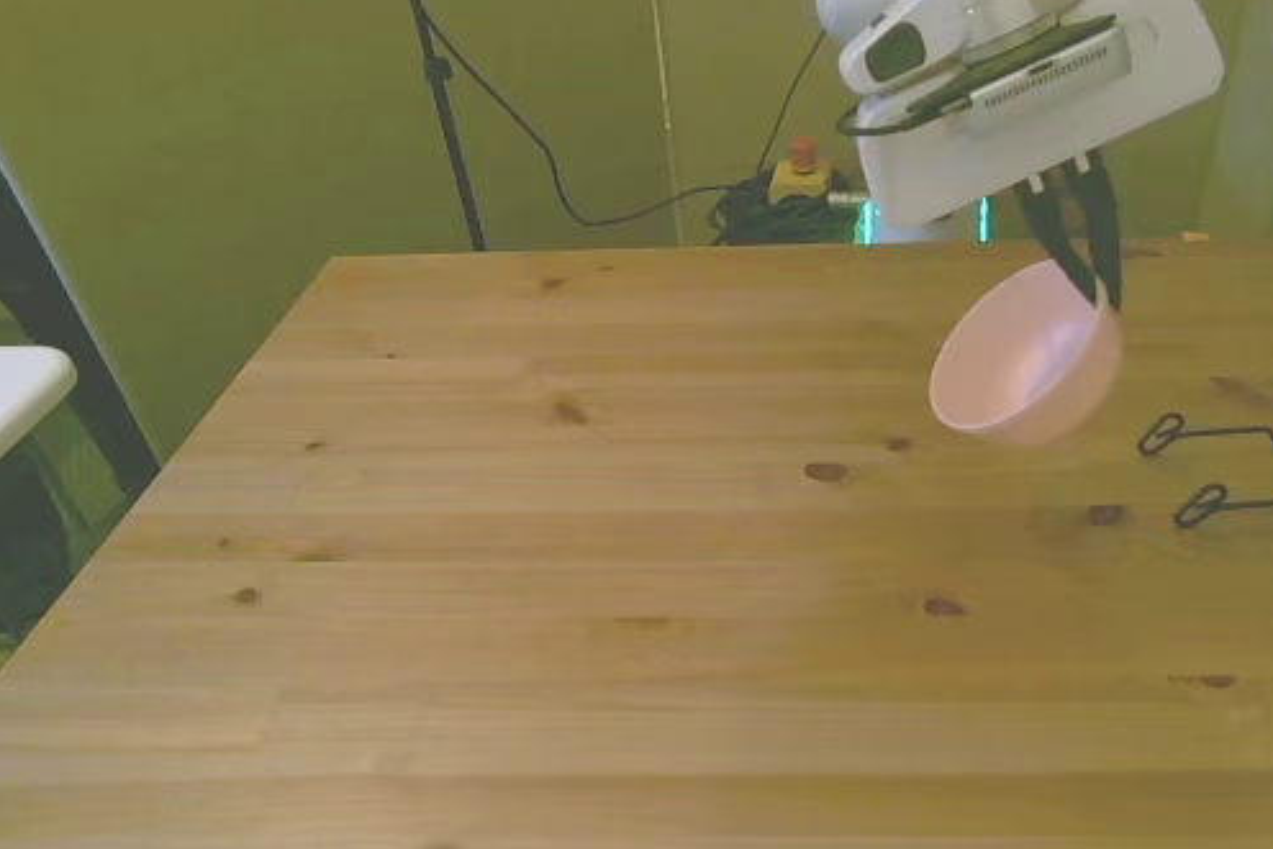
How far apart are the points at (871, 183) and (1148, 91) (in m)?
0.15
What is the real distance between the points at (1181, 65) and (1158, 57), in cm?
1.3
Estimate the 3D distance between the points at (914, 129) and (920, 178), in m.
0.03
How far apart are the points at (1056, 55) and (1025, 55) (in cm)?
2.5
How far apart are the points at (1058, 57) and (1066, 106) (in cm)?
2.6
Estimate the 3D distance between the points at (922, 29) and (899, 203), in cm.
9.5
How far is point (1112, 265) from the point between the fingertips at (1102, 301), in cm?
2.8
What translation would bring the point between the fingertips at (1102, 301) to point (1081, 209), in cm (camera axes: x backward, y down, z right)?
3.0, -5.1, -2.1
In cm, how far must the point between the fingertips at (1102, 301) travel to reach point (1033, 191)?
8.4
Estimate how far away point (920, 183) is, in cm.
55.5
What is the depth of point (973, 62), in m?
0.53
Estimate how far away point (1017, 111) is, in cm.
54.1
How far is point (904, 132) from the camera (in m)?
0.55
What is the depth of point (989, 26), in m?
0.50
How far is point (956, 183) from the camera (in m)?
0.55
